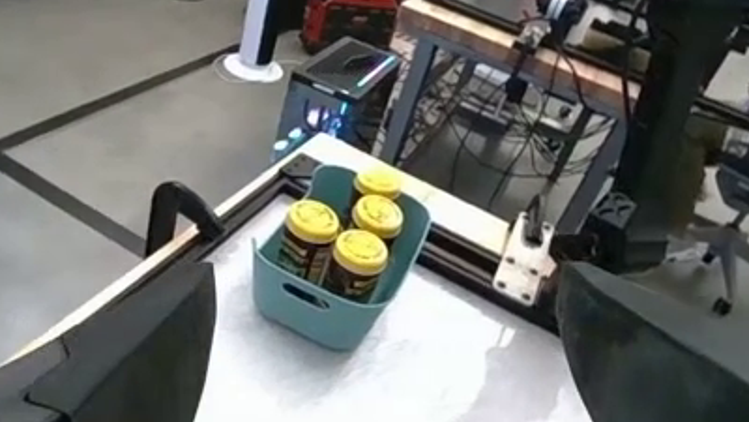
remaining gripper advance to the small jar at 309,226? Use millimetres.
413 millimetres
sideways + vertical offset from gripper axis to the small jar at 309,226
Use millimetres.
left by 37 millimetres, down by 167 millimetres
